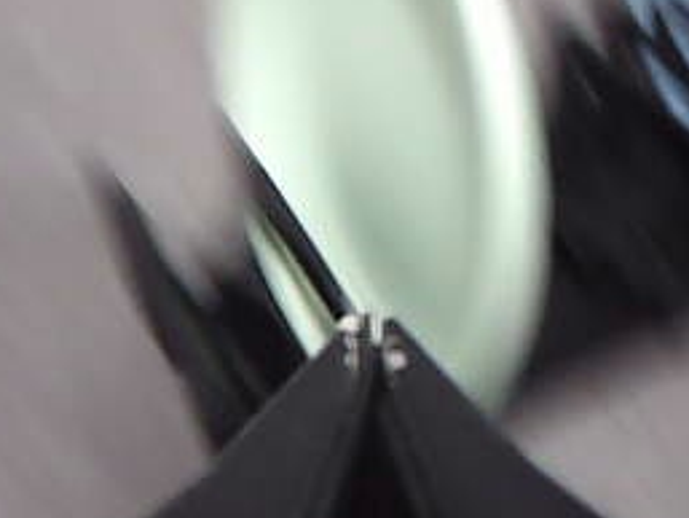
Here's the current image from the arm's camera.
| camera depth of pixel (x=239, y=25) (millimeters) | 455 |
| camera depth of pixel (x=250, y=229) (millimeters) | 477 |
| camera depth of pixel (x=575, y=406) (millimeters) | 436 |
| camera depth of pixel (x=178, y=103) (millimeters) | 589 |
